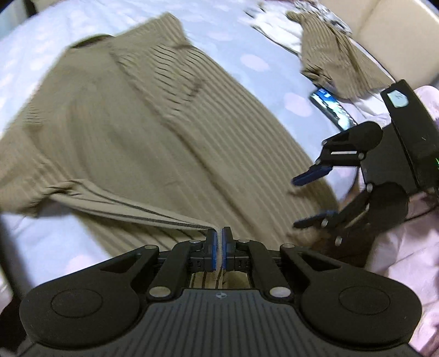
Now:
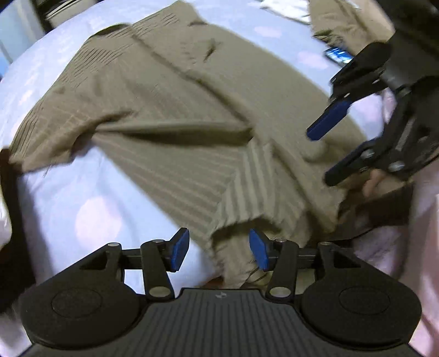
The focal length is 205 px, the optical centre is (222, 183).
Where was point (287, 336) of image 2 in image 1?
on the gripper
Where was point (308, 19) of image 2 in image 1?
[298, 49]
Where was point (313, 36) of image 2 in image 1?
[301, 71]
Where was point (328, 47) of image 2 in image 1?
[315, 87]
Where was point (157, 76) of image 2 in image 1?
[135, 121]
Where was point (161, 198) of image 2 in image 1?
hidden
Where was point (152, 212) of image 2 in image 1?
hidden
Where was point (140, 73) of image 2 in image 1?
[118, 112]
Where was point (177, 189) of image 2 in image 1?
hidden
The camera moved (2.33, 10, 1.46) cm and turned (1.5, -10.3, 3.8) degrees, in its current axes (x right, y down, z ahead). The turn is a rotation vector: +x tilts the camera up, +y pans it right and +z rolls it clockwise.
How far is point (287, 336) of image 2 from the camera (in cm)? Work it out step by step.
Same point in image 1: it moves with the camera, so can't triangulate
Depth by eye ≈ 4.0 cm
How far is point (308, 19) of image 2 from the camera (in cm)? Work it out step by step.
Same point in image 1: (298, 49)
Lens distortion: too large to triangulate
Depth by eye ≈ 43.7 cm
